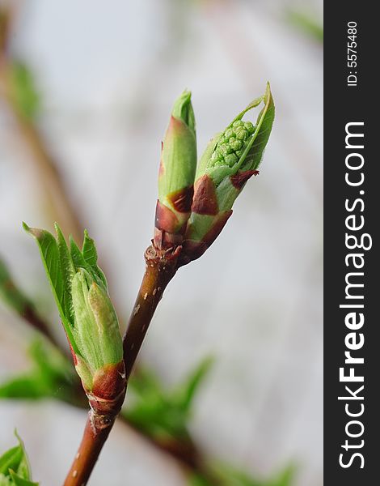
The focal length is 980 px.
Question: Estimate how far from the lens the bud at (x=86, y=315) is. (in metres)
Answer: 0.107 m

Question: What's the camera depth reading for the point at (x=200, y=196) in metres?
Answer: 0.107 m

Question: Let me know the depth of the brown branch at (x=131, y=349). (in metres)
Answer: 0.108 m

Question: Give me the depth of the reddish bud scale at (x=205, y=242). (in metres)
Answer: 0.107 m

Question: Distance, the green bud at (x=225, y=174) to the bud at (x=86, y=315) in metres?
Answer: 0.022 m

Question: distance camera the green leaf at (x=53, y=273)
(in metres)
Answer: 0.108 m

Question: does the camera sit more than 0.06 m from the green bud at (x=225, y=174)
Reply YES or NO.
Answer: YES

